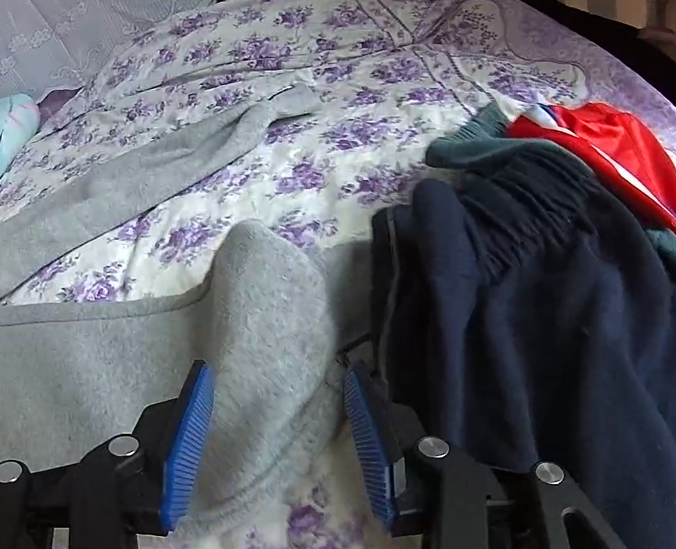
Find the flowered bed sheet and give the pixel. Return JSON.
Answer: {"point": [297, 178]}
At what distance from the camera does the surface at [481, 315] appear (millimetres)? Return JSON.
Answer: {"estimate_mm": 137}
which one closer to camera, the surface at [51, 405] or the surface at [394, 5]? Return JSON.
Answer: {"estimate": "surface at [51, 405]"}
